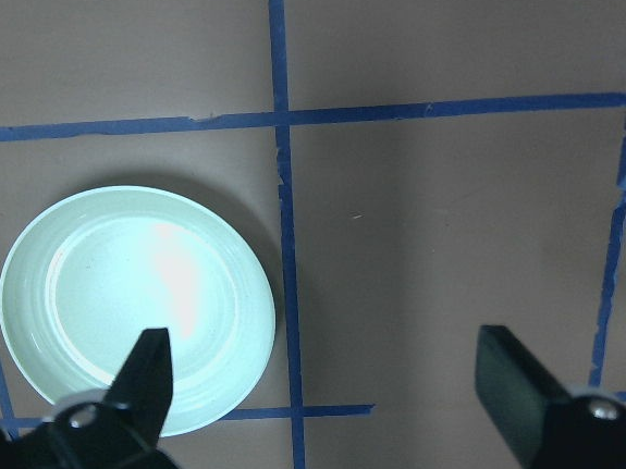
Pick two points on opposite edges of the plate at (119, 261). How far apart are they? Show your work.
Actual size ≈ 19.6 cm
Opposite edges: (3, 266), (272, 344)
Size in pixels = √((272 − 3)² + (344 − 266)²) = 280 px
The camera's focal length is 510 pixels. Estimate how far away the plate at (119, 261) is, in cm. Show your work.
Distance = focal length × actual size / size in pixels = 510 × 19.6 / 280 = 35.7 cm
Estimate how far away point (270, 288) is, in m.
0.359
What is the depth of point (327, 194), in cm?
36.3
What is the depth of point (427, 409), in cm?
41.3
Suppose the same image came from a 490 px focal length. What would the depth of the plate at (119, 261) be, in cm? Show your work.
Distance = focal length × actual size / size in pixels = 490 × 19.6 / 280 = 34.3 cm
